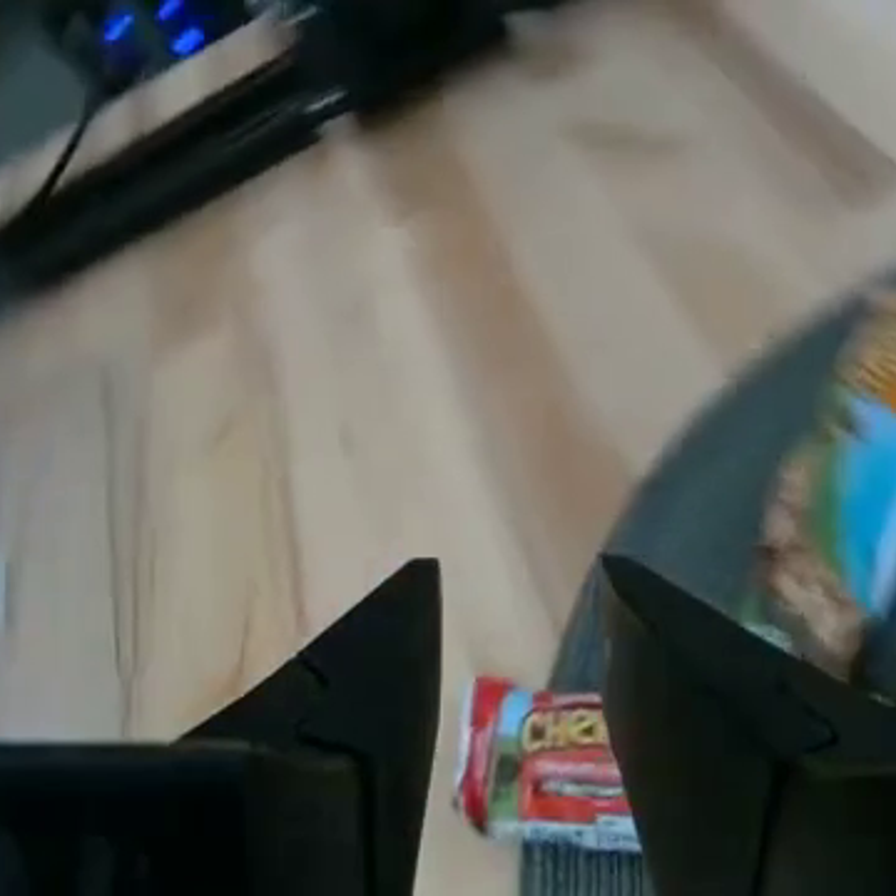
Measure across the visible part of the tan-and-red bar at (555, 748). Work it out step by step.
Actual span ≈ 3.5 cm
Opposite edges: (545, 838), (562, 693)
Span in pixels = √((562 - 545)² + (838 - 693)²) = 146 px
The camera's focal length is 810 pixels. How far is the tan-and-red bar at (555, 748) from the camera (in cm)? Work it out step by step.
Depth = focal length · actual span / span in pixels = 810 · 3.5 / 146 = 19.4 cm
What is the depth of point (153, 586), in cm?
30.3
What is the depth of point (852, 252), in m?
0.25
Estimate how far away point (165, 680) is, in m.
0.28
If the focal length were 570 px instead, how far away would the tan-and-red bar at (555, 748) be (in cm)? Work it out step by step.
Depth = focal length · actual span / span in pixels = 570 · 3.5 / 146 = 13.7 cm
